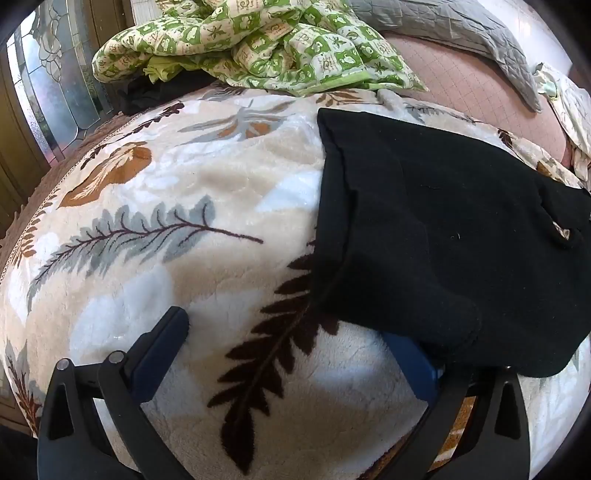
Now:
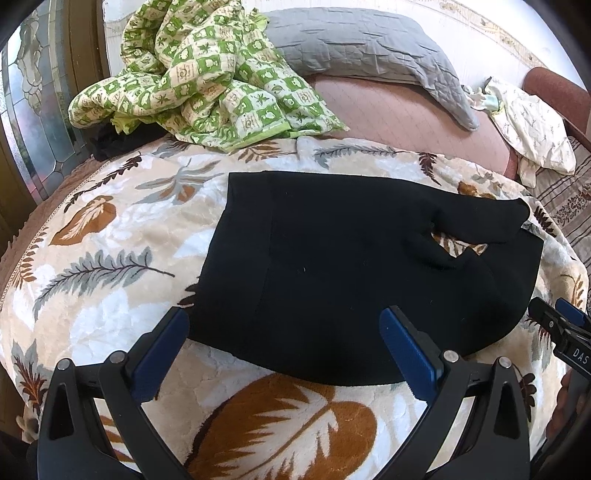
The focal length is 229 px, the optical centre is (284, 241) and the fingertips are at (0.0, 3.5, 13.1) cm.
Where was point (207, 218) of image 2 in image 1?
[308, 154]
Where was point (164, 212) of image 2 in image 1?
[231, 147]
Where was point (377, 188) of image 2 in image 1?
[486, 150]
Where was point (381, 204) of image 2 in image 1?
[501, 167]
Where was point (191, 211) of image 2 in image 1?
[282, 142]
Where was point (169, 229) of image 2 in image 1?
[247, 167]
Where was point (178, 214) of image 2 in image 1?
[261, 146]
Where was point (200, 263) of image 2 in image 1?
[310, 221]
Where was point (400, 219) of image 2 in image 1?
[523, 186]
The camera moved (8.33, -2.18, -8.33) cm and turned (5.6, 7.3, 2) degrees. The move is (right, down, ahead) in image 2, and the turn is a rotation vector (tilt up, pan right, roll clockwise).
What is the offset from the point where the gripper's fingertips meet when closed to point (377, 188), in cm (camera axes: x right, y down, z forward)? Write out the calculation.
In image 1: (486, 150)
Lens distortion: too large to triangulate
Depth by eye ≈ 29.2 cm
Right of the camera ≈ 12.9 cm
Down from the camera ≈ -7.4 cm
From the fingertips = (right, down, depth) - fingertips = (12.9, -7.4, 29.2) - (0.0, 3.5, 13.1) = (12.9, -10.9, 16.1) cm
Between the fingers? no
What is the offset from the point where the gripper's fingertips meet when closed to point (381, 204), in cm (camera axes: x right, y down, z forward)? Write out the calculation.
In image 1: (501, 167)
Lens distortion: too large to triangulate
Depth by eye ≈ 26.4 cm
Right of the camera ≈ 12.1 cm
Down from the camera ≈ -4.6 cm
From the fingertips = (right, down, depth) - fingertips = (12.1, -4.6, 26.4) - (0.0, 3.5, 13.1) = (12.1, -8.1, 13.3) cm
Between the fingers? no
